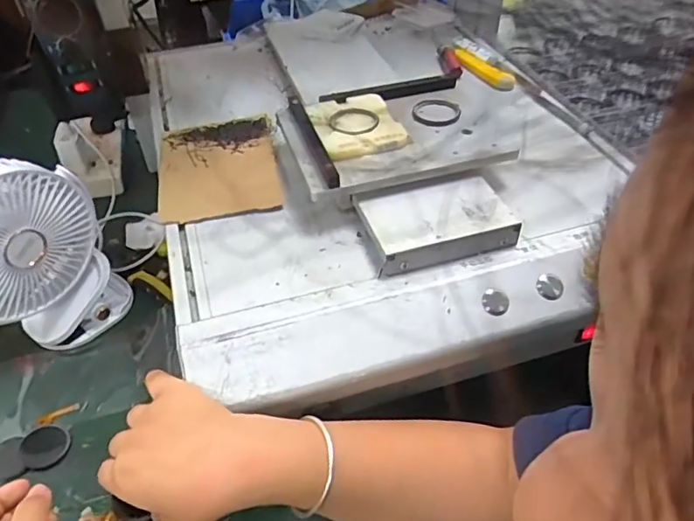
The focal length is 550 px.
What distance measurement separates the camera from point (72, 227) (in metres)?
0.548

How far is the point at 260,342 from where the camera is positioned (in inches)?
16.00

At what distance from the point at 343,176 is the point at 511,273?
161mm

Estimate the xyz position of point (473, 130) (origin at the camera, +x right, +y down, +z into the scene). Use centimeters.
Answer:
(11.8, -12.1, 51.8)

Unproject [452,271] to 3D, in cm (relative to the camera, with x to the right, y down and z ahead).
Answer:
(8.5, 0.9, 44.5)

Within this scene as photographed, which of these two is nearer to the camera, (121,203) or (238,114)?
(238,114)

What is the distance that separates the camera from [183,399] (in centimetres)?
37.4

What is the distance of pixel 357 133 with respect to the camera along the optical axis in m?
0.503

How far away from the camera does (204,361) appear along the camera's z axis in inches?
15.67

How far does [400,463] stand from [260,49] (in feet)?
1.924

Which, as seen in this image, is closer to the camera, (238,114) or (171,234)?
(171,234)

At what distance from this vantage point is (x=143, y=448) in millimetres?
355

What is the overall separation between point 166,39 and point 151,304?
0.538 m

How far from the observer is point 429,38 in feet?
2.483

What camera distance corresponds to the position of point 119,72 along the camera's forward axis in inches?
25.02

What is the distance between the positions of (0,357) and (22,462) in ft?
0.446

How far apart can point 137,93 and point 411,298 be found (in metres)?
0.450

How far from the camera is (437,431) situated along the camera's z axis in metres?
0.404

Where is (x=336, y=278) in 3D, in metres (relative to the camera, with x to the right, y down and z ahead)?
(-0.008, 0.014, 0.444)

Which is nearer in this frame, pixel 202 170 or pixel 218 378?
pixel 218 378

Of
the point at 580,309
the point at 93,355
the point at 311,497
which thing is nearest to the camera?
the point at 311,497

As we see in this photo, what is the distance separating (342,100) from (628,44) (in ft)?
1.520

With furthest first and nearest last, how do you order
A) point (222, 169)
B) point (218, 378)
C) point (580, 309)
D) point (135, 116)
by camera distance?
point (135, 116)
point (222, 169)
point (580, 309)
point (218, 378)
